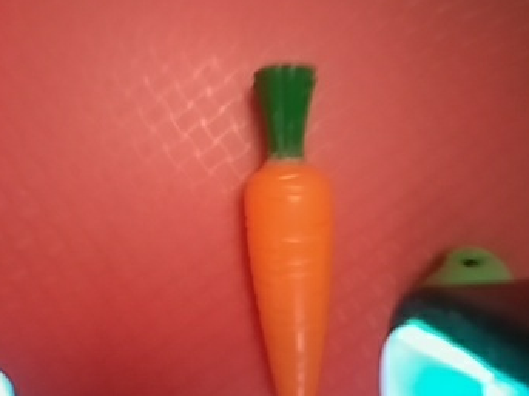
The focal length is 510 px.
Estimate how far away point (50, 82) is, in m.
0.189
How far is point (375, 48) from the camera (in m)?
0.193
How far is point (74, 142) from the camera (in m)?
0.187
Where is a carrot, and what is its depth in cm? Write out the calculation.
Location: (289, 194)
Endpoints: (250, 254), (330, 254)
Apparent size = 330 - 250 = 80 px
Real size ≈ 2.8 cm
Depth = focal length × real size / apparent size = 510 × 2.8 / 80 = 17.9 cm
